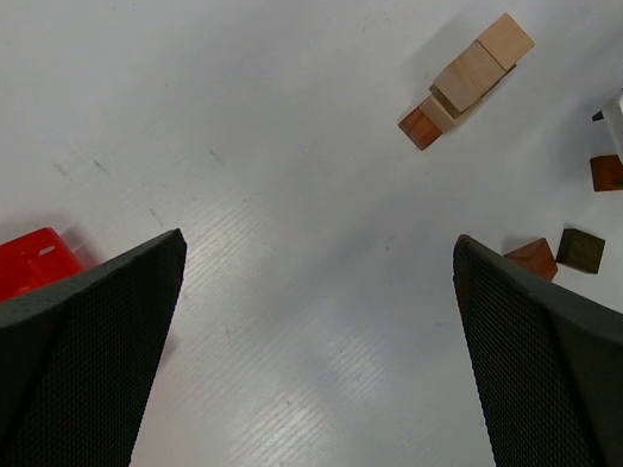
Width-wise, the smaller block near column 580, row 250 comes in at 0.033 metres.
